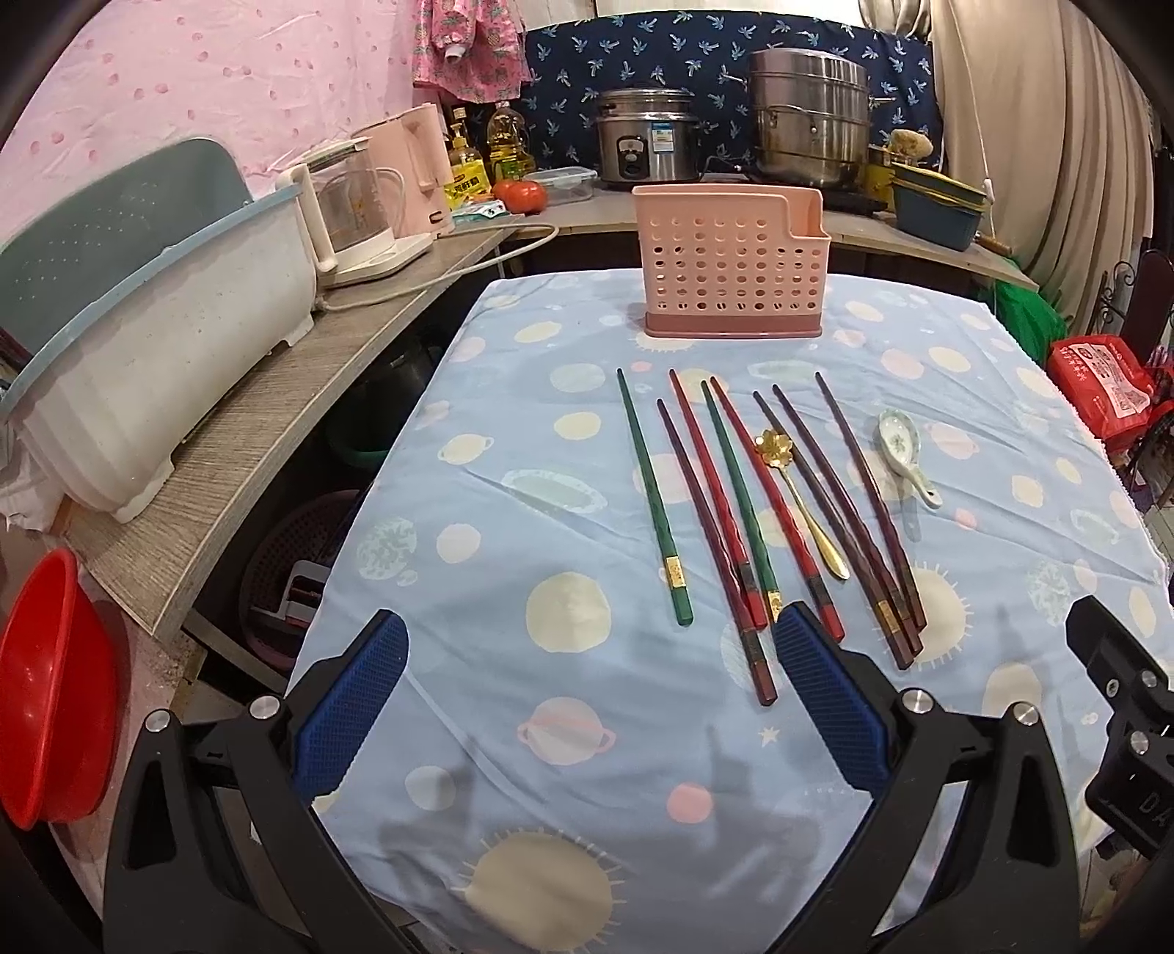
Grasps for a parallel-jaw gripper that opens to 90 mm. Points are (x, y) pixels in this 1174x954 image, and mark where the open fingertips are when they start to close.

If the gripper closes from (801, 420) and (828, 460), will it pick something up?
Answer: No

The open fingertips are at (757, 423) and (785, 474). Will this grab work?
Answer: Yes

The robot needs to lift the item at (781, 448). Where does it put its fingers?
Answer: [[761, 426], [788, 469]]

